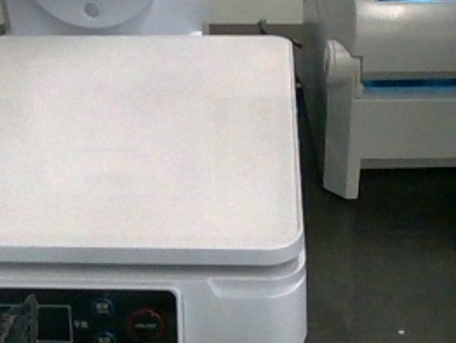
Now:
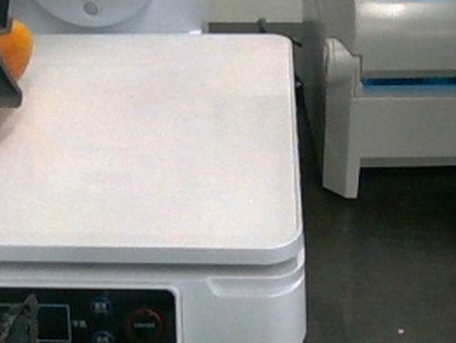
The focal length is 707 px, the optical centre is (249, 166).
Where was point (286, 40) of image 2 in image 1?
[287, 42]
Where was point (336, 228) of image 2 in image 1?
[337, 230]
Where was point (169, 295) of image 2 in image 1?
[171, 295]
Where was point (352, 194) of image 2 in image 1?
[353, 195]
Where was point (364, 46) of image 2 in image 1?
[365, 47]
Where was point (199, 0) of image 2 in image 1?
[200, 2]
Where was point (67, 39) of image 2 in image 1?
[68, 40]
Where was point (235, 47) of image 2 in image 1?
[236, 49]
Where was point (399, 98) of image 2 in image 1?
[399, 99]
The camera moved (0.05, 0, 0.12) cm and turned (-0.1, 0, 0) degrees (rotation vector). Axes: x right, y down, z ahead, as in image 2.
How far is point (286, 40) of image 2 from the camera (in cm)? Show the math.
Same point in image 1: (287, 42)
Lens distortion: small
Corrected for the turn = (287, 42) rotated by (0.1, 0, 0) degrees = (287, 41)
Disparity in x = 287 - 286 = 1 px, too small to triangulate
Depth ≈ 55.3 cm
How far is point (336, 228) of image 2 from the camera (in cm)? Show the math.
Same point in image 1: (337, 230)
Lens distortion: small
Corrected for the turn = (337, 230) rotated by (0.1, 0, 0) degrees = (337, 229)
Disparity in x = 337 - 336 = 1 px, too small to triangulate
Depth ≈ 49.2 cm
